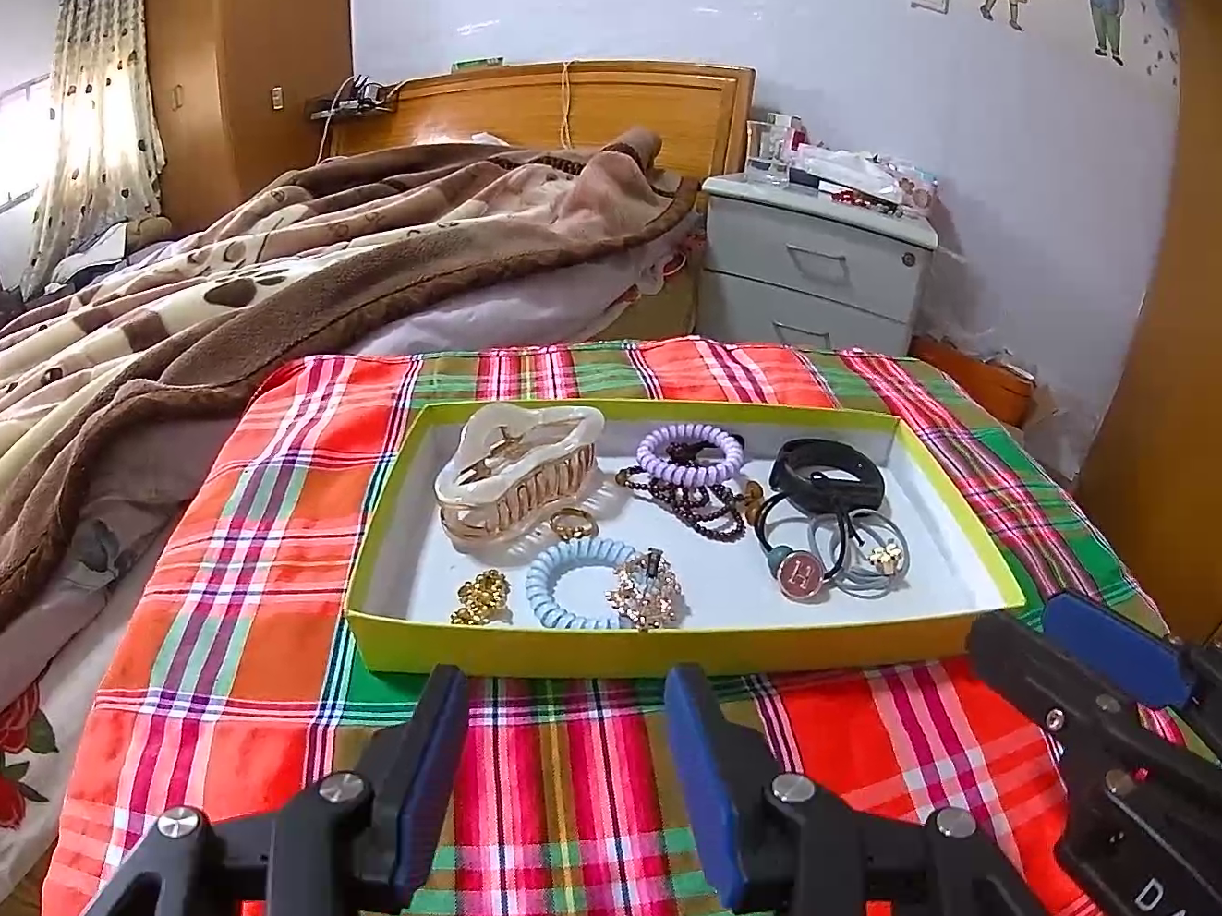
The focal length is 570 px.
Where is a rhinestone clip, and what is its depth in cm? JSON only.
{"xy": [649, 590], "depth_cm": 22.5}
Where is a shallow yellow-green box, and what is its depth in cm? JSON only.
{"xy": [666, 645], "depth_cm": 18.8}
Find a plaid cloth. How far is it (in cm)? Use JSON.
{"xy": [574, 821], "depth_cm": 16.6}
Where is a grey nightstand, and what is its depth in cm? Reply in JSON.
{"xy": [818, 267], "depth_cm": 79.6}
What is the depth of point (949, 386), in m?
0.406
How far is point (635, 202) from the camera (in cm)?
80.8
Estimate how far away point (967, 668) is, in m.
0.201
